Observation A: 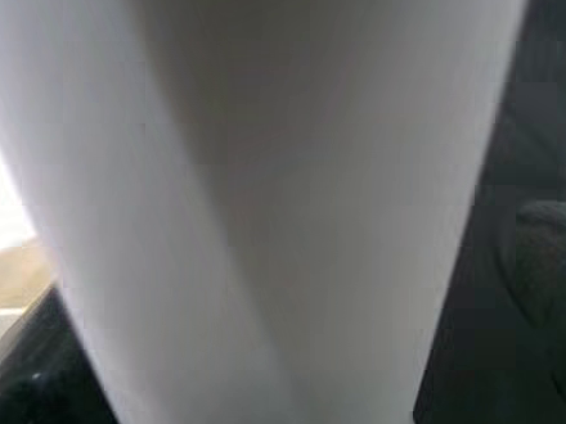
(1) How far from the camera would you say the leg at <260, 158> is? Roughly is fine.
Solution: 5 cm
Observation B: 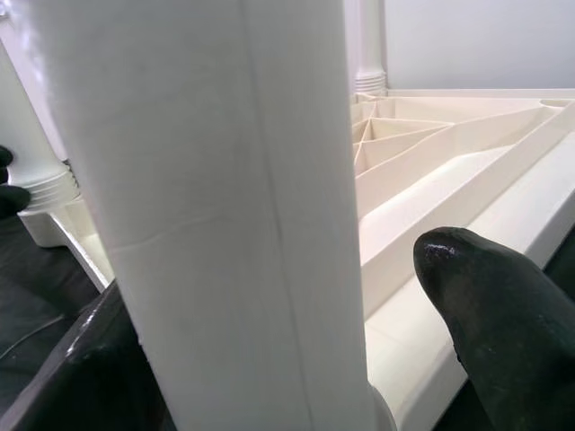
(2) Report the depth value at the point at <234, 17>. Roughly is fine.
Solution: 5 cm
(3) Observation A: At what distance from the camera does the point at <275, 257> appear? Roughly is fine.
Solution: 6 cm
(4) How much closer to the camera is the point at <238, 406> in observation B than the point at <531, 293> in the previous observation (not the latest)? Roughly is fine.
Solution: 2 cm
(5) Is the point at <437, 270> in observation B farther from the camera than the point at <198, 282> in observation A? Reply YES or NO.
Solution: YES
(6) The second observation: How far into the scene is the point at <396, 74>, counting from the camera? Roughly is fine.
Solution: 55 cm
